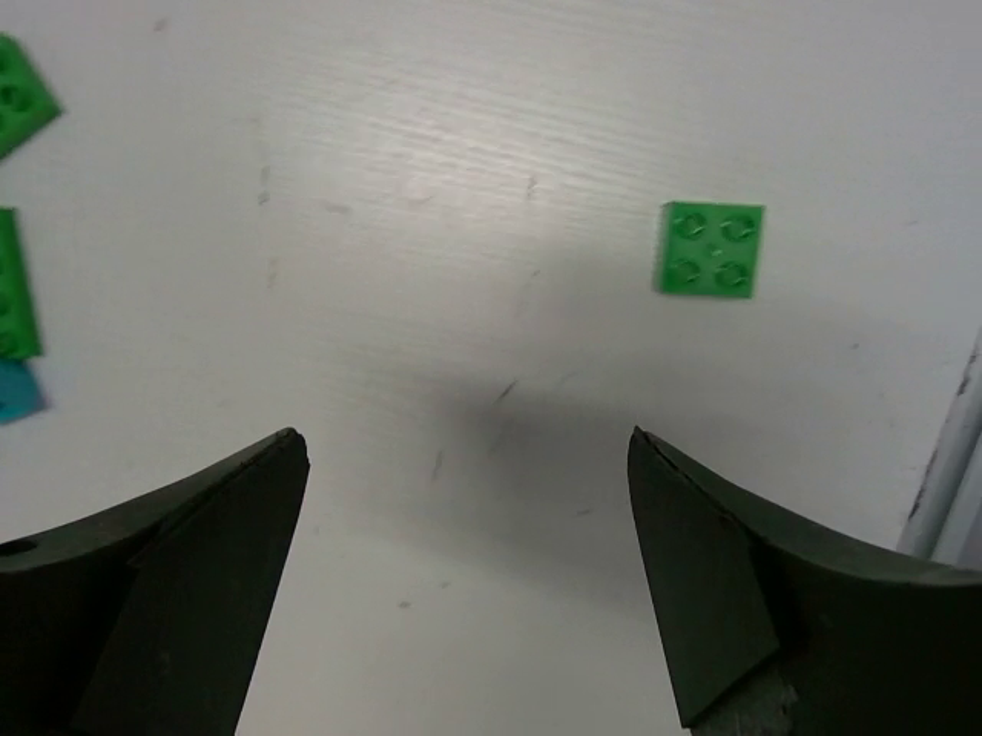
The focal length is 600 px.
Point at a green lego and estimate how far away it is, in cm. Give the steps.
Location: (711, 241)
Edge pixels: (662, 246), (757, 252)
Size in the image = √((757 − 662)² + (252 − 246)²) = 95 px
Physical size ≈ 3.2 cm
Depth = focal length × physical size ÷ size in the image = 600 × 3.2 ÷ 95 = 20.2 cm
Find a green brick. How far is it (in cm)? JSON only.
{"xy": [19, 328], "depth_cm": 25.4}
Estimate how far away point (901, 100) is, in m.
0.21
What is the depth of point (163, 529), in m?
0.09
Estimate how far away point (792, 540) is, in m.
0.08
